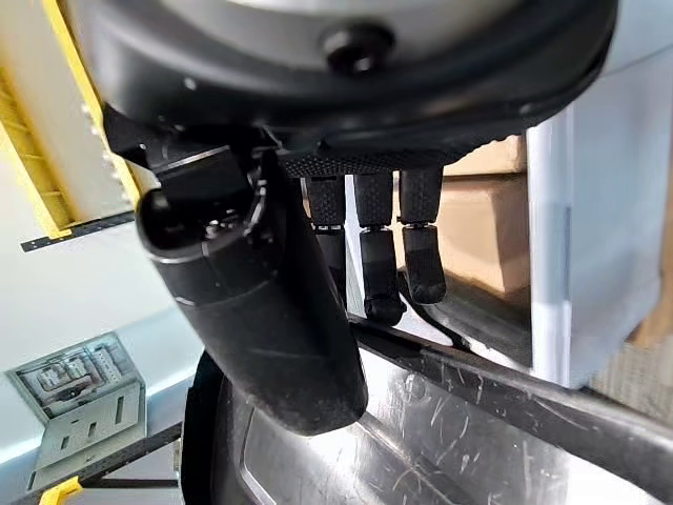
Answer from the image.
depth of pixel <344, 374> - 88mm.
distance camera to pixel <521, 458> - 83mm.
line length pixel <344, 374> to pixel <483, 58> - 76mm.
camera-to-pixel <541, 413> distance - 82mm.
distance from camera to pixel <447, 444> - 94mm.
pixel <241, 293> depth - 63mm.
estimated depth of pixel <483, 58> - 45mm.
